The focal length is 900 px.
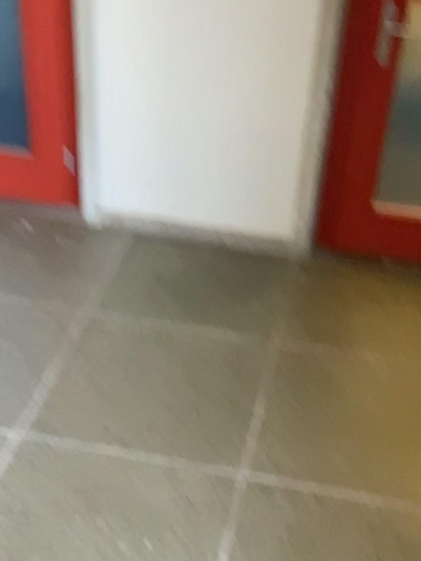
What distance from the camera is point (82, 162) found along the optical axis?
12.7 feet

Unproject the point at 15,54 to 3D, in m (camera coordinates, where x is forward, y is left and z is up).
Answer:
(3.68, 0.79, 0.92)

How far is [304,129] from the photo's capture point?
140 inches

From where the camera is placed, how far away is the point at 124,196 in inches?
153

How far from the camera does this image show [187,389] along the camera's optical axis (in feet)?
10.0

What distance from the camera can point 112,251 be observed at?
3.76 m

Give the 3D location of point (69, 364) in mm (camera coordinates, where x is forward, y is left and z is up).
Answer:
(3144, 490, -293)

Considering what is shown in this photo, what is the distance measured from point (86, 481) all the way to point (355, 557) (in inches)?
32.4

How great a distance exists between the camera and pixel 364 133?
355cm

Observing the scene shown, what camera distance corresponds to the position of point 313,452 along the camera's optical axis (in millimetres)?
2844

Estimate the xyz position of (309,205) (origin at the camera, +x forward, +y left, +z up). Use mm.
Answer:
(3711, -410, 314)

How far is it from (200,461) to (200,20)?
1656 millimetres

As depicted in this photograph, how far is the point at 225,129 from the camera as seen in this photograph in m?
3.62

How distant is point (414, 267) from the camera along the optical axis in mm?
3781
